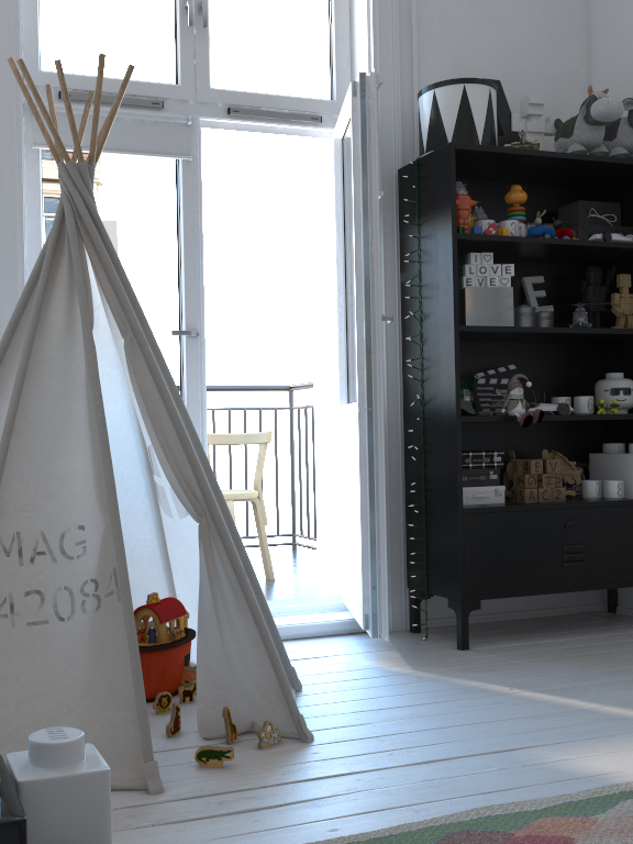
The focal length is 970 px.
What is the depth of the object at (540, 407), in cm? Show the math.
Edges: (505, 410), (573, 409)
Actual size ≈ 24.1 cm
Size in the image = sqrt((573 - 505)^2 + (410 - 409)^2) = 68 px
Distance = focal length * actual size / size in the image = 970 * 24.1 / 68 = 343.8 cm
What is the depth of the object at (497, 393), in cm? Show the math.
Edges: (495, 368), (495, 416)
Actual size ≈ 17.7 cm
Size in the image = 416 - 368 = 48 px
Distance = focal length * actual size / size in the image = 970 * 17.7 / 48 = 357.7 cm
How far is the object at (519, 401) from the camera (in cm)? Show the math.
Edges: (515, 373), (534, 424)
Actual size ≈ 18.2 cm
Size in the image = sqrt((534 - 515)^2 + (424 - 373)^2) = 54 px
Distance = focal length * actual size / size in the image = 970 * 18.2 / 54 = 326.9 cm
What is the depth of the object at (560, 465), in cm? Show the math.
Edges: (505, 468), (582, 475)
Actual size ≈ 28.5 cm
Size in the image = sqrt((582 - 505)^2 + (475 - 468)^2) = 77 px
Distance = focal length * actual size / size in the image = 970 * 28.5 / 77 = 359.0 cm
